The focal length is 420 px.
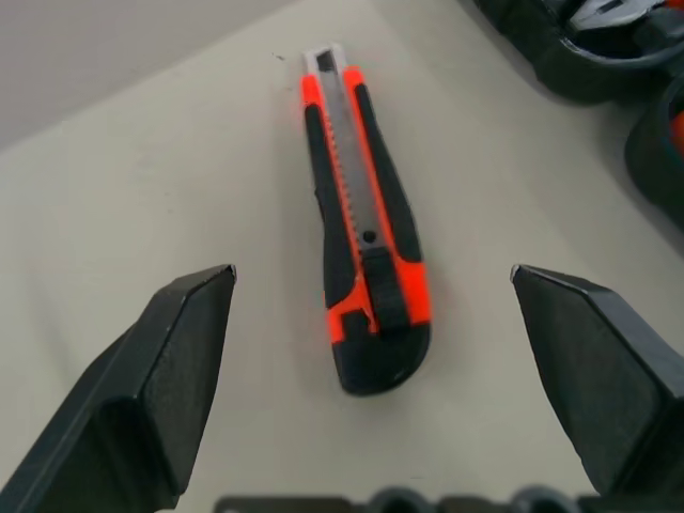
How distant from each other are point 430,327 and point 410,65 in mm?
131

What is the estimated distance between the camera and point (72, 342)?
0.166 meters

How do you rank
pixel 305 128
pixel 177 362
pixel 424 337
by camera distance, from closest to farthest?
pixel 177 362
pixel 424 337
pixel 305 128

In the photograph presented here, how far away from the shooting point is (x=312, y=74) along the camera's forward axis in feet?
0.656

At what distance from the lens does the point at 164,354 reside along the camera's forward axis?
0.064m

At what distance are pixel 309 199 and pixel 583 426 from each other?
13.7 cm

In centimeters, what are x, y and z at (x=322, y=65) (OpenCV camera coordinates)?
(-1.0, -9.4, 20.6)

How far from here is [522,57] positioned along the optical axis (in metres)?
0.204

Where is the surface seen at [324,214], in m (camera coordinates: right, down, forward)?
(-0.007, -0.018, 0.172)

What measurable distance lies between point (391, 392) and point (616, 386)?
9.7 cm

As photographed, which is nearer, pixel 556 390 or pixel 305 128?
pixel 556 390

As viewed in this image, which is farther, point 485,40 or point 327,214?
point 485,40

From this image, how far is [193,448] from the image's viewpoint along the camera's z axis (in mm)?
75

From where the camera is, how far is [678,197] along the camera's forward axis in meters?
0.158

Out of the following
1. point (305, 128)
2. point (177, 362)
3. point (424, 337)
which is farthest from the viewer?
point (305, 128)

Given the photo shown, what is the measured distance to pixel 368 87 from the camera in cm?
20.4

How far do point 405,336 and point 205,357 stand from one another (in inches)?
3.39

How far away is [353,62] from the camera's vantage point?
0.689ft

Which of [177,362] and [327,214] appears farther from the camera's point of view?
[327,214]

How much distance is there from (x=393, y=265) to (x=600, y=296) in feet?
0.295

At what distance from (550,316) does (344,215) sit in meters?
0.097

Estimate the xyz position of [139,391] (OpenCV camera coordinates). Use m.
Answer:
(-0.028, 0.019, 0.059)

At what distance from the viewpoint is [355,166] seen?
0.177 m
